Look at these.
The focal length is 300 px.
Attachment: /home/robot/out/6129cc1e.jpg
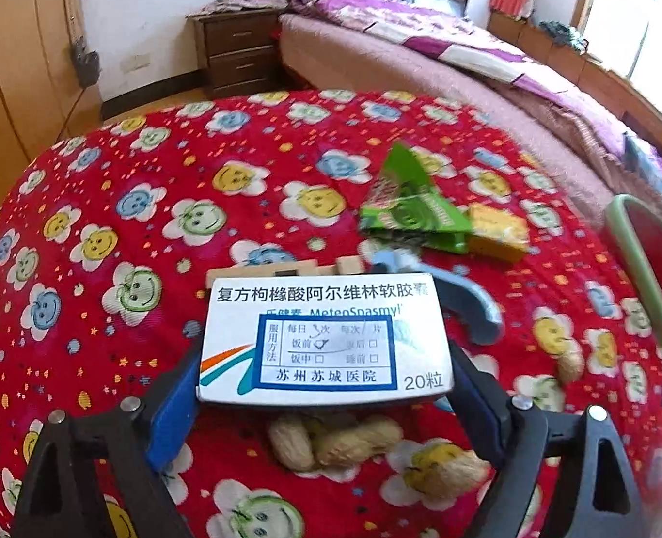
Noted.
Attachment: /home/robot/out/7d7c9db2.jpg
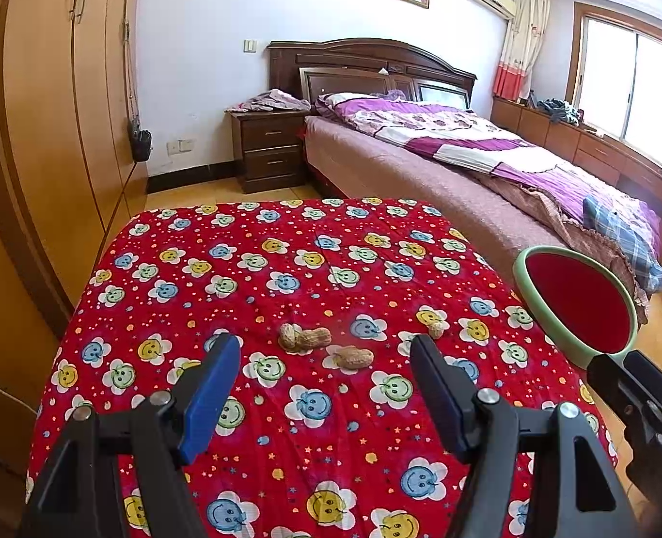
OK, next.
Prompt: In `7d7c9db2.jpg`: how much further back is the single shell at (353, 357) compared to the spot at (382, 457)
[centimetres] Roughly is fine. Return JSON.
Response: {"estimate_cm": 7}

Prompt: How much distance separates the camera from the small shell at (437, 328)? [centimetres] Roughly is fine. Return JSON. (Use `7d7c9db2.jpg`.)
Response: {"estimate_cm": 28}

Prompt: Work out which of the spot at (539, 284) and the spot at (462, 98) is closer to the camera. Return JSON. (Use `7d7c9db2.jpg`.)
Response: {"estimate": "spot at (539, 284)"}

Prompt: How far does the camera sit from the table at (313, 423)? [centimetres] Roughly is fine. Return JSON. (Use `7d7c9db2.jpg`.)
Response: {"estimate_cm": 21}

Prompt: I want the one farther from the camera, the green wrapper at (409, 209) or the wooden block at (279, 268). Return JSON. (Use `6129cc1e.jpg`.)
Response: {"estimate": "green wrapper"}

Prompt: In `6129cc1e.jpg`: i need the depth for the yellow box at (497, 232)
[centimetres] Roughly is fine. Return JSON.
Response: {"estimate_cm": 16}

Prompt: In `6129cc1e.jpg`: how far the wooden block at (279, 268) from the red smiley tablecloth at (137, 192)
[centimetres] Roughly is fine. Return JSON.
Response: {"estimate_cm": 13}

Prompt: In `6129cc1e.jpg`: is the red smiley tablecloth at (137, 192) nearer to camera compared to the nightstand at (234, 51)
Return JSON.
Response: {"estimate": true}

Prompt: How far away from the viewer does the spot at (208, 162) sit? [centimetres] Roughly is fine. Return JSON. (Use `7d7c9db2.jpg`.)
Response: {"estimate_cm": 187}

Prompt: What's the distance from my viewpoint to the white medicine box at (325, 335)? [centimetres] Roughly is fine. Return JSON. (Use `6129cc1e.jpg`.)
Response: {"estimate_cm": 10}

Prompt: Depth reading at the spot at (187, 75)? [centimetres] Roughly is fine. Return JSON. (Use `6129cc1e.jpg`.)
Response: {"estimate_cm": 136}

